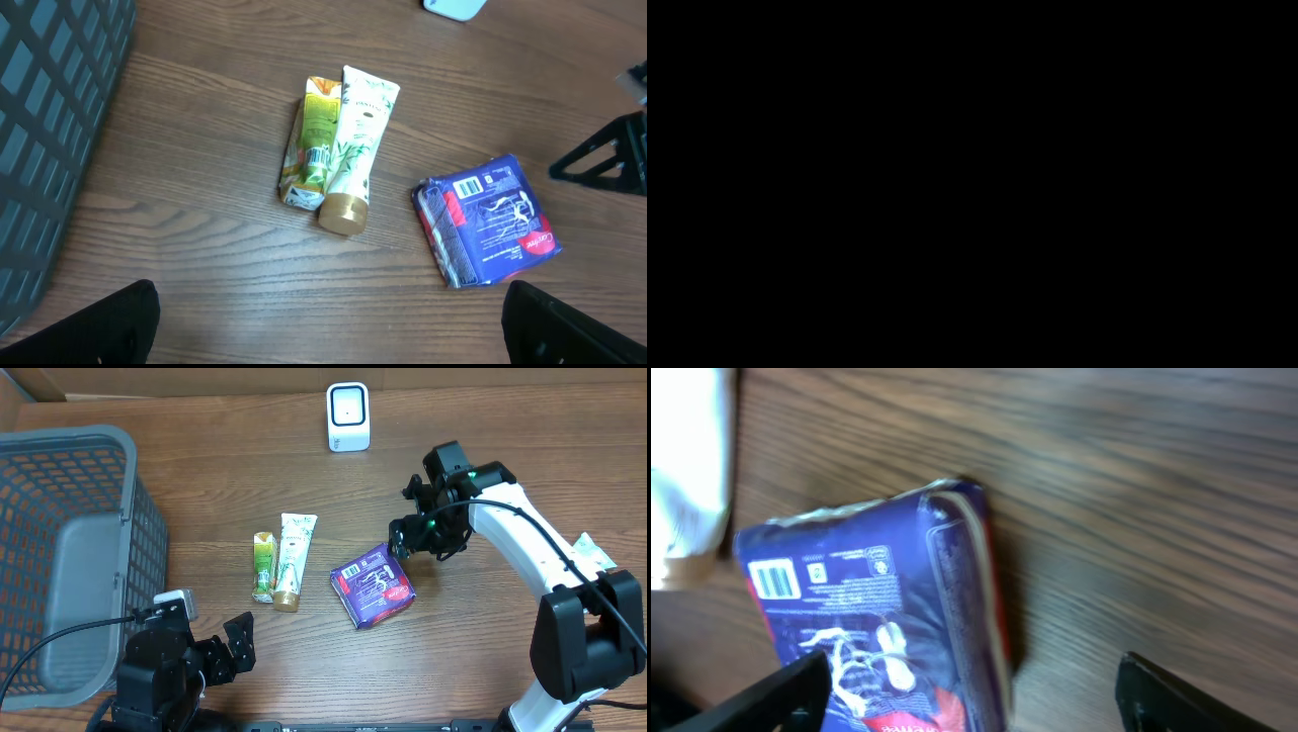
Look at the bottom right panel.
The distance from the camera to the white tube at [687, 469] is 19.8 cm.
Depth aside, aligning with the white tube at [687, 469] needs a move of 17.3 cm left and 3.3 cm up.
